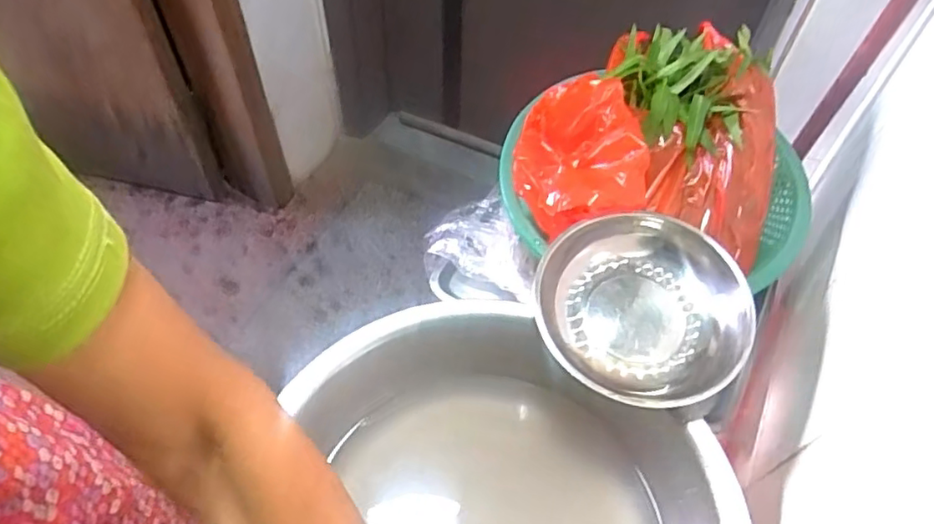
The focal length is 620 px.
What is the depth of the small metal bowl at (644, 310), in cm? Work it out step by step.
Opposite edges: (533, 310), (755, 310)
True size ≈ 21.5 cm
Size in the image = 755 - 533 = 222 px
Depth = focal length × true size / size in the image = 620 × 21.5 / 222 = 60.0 cm
